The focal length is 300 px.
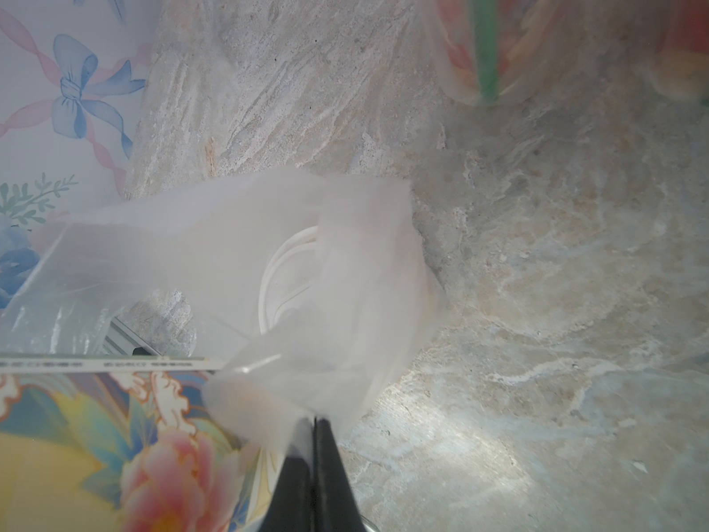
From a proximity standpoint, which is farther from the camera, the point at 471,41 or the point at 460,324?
the point at 460,324

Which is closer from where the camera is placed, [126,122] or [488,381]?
[488,381]

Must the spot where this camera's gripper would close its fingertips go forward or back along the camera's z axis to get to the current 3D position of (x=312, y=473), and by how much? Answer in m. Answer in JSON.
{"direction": "back", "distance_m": 0.023}

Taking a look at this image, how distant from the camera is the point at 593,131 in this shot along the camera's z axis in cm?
27.3

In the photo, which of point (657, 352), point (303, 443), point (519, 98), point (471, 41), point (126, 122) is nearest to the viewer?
point (303, 443)

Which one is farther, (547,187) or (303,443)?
(547,187)

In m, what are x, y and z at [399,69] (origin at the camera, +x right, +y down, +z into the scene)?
(0.045, -0.195, 0.325)

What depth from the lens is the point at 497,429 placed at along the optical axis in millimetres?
290

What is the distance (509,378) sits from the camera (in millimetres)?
288

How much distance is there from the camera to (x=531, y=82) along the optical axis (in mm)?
287

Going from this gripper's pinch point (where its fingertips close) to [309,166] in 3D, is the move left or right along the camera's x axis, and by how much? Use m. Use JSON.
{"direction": "left", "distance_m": 0.047}

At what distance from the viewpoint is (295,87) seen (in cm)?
36.7

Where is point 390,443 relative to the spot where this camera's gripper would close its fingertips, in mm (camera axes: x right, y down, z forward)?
(47, 125, 227)

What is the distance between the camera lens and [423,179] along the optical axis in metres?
0.32

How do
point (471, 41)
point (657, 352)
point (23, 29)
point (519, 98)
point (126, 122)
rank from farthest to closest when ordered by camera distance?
point (126, 122) > point (23, 29) > point (519, 98) > point (657, 352) > point (471, 41)

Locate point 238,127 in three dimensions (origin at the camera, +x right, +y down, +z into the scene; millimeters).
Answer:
(-164, -180, 399)

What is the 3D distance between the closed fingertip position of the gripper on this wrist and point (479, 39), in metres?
0.23

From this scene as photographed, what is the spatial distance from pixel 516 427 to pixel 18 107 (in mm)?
749

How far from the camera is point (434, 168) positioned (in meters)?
0.31

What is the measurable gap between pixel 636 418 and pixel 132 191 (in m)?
0.69

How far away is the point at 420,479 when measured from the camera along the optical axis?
311mm

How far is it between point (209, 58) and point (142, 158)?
196 millimetres

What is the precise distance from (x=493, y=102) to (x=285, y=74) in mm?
245

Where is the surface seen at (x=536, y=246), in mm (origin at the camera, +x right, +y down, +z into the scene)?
(157, -16, 284)

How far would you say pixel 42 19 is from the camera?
0.39 meters

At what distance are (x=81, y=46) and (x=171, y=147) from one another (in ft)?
0.73
